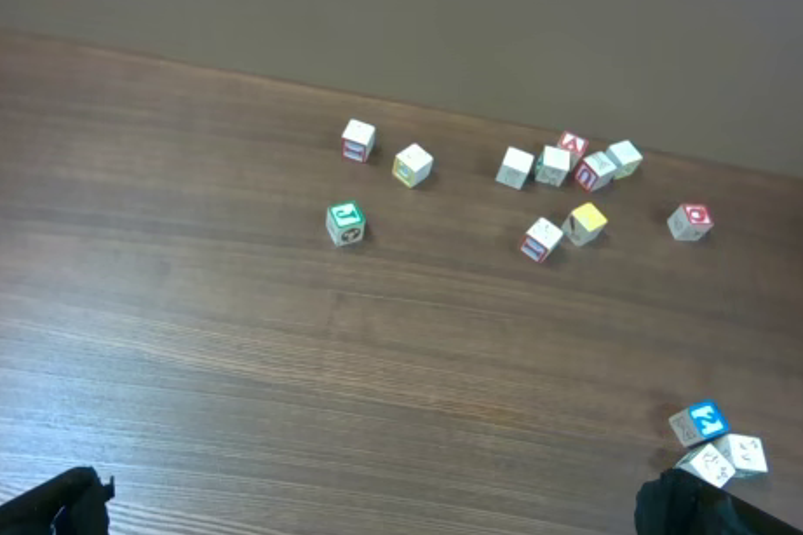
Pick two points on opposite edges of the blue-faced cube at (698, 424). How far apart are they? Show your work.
Real span ≈ 4.2 cm
Endpoints: (677, 435), (721, 413)
Span in pixels = √((721 - 677)² + (435 - 413)²) = 49 px
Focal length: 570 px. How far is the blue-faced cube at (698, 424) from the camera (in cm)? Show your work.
Depth = focal length × real span / span in pixels = 570 × 4.2 / 49 = 48.9 cm
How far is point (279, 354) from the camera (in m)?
0.512
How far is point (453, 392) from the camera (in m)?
0.515
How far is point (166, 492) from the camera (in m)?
0.443
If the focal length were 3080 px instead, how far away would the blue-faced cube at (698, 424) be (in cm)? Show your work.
Depth = focal length × real span / span in pixels = 3080 × 4.2 / 49 = 264.0 cm
